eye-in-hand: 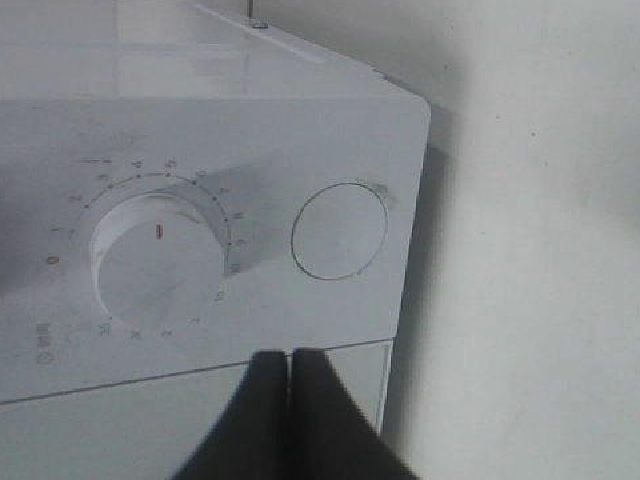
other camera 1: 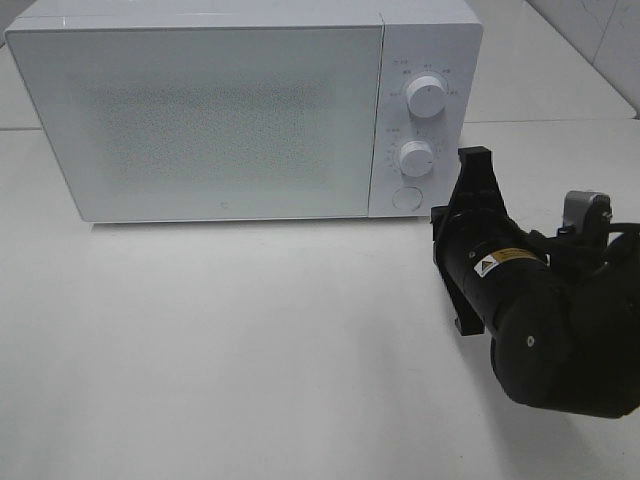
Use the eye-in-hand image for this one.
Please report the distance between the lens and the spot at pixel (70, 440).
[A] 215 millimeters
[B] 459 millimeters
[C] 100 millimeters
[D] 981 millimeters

A

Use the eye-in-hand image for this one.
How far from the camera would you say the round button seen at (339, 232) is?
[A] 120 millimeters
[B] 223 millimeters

B

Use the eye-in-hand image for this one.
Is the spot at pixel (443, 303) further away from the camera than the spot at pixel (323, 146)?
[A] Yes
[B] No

A

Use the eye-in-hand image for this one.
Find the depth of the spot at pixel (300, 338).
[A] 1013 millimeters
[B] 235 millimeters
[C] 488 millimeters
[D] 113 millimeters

B

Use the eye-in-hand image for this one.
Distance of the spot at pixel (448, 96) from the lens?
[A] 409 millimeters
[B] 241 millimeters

B

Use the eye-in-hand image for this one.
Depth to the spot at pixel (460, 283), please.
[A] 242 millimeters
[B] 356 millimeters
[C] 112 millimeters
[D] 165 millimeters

A

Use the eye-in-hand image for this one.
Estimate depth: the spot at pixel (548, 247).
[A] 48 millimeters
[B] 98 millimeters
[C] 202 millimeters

C

